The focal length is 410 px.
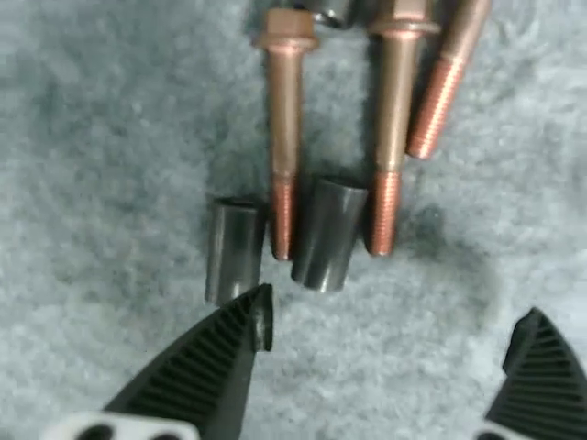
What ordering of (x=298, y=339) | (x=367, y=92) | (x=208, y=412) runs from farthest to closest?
(x=298, y=339)
(x=367, y=92)
(x=208, y=412)

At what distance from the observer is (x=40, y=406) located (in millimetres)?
173

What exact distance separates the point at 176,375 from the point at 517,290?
0.346ft

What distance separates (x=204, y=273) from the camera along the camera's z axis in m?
0.148

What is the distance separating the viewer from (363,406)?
0.149m

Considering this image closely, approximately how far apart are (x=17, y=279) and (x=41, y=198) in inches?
1.40

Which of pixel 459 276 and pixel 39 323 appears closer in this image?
pixel 459 276

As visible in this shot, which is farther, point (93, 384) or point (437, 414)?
point (93, 384)

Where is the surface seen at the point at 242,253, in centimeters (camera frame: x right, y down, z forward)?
(-1.9, 1.0, 13.1)

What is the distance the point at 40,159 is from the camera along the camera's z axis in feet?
0.486

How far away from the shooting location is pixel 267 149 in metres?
0.135

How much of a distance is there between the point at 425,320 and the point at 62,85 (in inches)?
5.75

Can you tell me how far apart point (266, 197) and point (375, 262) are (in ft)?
0.140

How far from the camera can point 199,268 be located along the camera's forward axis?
0.486 feet

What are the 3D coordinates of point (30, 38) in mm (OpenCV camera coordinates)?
(-92, -61, 139)

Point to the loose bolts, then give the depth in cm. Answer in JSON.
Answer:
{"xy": [283, 118], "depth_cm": 12.3}

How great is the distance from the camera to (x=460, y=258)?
0.437 feet

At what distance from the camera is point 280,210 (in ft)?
0.433
